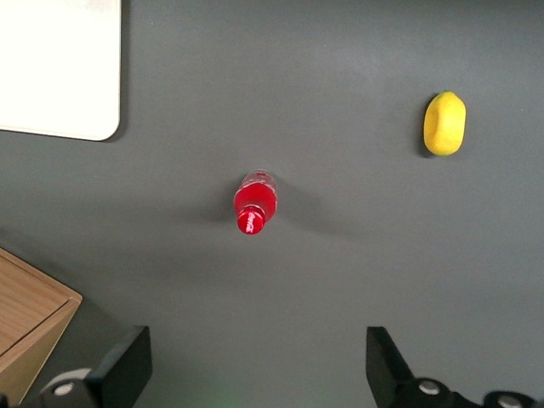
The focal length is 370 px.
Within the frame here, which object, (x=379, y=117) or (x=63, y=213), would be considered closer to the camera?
(x=379, y=117)

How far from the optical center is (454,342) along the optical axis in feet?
2.008

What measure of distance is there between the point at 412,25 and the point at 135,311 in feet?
1.981

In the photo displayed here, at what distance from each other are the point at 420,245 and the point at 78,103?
0.553m

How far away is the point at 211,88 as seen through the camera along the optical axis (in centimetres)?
52.1

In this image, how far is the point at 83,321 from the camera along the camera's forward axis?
61.4 centimetres

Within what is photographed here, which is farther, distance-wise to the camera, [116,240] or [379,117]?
[116,240]

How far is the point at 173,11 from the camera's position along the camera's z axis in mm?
498

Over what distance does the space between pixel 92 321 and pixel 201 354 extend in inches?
7.48

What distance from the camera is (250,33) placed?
0.503m

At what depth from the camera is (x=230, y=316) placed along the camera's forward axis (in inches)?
23.88

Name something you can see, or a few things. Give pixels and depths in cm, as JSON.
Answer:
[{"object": "red bottle", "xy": [253, 201], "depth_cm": 40.2}, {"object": "yellow lemon", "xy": [445, 124], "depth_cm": 47.4}, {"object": "cabinet", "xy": [10, 323], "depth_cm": 48.0}]

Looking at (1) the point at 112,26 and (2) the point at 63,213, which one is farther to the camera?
(2) the point at 63,213

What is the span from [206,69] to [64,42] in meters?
0.198

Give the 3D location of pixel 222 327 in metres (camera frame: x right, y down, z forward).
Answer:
(-0.083, 0.207, 0.612)

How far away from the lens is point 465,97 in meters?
0.517

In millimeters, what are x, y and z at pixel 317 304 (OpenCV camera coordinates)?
(75, 165, 598)

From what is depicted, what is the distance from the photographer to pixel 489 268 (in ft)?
1.899
